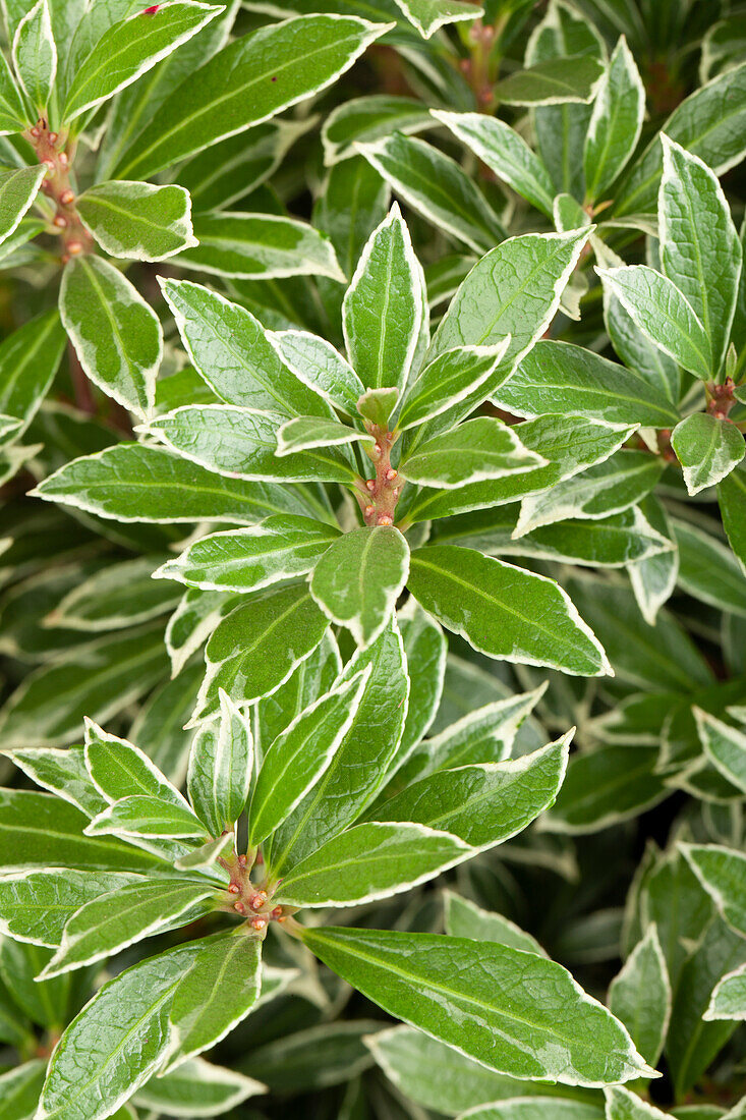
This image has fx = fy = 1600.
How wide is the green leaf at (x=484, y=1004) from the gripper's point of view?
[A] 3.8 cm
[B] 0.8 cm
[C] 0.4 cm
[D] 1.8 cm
[D] 1.8 cm

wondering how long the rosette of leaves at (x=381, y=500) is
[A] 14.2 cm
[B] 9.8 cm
[B] 9.8 cm

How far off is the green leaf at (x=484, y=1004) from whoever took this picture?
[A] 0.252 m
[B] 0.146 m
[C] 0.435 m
[A] 0.252 m

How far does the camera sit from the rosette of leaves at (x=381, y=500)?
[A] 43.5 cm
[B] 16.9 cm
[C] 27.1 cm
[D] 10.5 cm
[C] 27.1 cm

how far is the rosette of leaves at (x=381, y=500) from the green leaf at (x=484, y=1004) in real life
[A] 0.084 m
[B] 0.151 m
[A] 0.084 m

